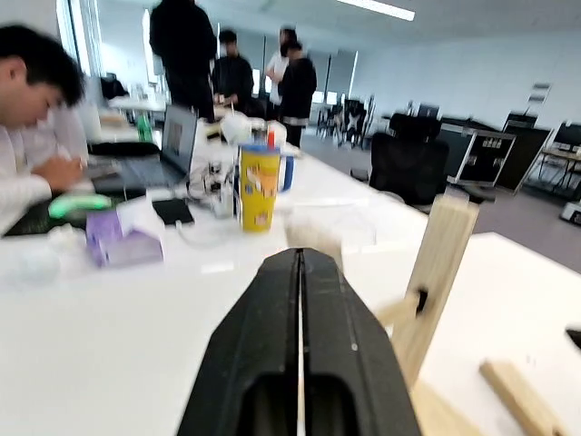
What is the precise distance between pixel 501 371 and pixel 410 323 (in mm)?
218

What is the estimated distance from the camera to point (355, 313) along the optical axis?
63 millimetres

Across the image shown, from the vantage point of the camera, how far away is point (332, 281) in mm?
72

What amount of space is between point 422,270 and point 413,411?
263 mm

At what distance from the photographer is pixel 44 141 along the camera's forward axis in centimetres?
86.2

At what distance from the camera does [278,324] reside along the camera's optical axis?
61mm

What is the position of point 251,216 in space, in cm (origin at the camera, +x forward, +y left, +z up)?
(66.5, 10.8, 5.1)

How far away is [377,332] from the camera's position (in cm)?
6.0

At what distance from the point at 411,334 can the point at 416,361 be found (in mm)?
29

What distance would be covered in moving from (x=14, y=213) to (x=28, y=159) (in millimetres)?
330

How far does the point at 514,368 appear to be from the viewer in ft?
1.32

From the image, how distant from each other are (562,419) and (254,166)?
24.84 inches

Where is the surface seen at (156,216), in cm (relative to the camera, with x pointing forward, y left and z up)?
(75.0, 38.2, 5.7)

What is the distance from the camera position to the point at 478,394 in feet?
1.20

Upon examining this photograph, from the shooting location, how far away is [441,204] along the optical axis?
278mm

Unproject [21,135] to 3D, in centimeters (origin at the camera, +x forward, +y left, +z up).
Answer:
(78.1, 79.2, 29.3)

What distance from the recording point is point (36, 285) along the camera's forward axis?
0.46 meters
